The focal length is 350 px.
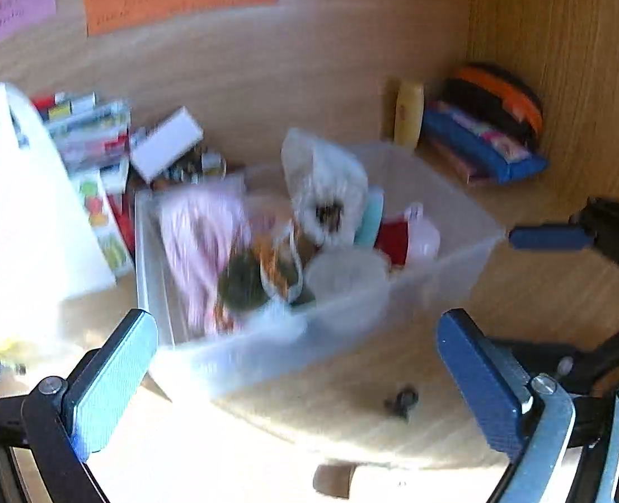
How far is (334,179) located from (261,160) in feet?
0.739

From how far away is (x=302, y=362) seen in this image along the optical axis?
0.773ft

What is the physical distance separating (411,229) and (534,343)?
164 millimetres

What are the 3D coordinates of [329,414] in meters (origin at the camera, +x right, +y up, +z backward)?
(0.014, -0.111, -0.216)

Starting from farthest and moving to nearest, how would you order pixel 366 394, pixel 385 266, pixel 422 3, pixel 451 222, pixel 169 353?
pixel 422 3
pixel 451 222
pixel 385 266
pixel 366 394
pixel 169 353

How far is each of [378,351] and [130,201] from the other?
0.842 feet

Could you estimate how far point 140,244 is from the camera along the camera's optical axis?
0.725 ft

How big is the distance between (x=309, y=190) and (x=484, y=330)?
0.185 m

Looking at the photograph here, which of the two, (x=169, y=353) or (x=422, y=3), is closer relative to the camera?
(x=169, y=353)

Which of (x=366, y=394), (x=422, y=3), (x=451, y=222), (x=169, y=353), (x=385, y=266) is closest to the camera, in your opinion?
(x=169, y=353)

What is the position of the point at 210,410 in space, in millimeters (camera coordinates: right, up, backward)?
(-67, -112, -216)

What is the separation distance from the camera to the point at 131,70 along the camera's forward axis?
289mm

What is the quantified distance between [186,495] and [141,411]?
7.1 cm

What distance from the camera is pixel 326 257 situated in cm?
25.7

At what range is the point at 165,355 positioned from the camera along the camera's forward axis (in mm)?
162

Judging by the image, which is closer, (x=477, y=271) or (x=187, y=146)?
(x=477, y=271)

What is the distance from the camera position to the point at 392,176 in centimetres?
34.6

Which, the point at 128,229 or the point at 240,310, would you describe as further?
the point at 128,229

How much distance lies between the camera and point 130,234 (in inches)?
11.64

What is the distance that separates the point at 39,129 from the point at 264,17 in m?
0.265

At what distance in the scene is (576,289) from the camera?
27.6 centimetres

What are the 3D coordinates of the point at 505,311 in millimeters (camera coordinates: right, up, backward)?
(174, -57, -268)

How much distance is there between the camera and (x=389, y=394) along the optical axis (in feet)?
0.738
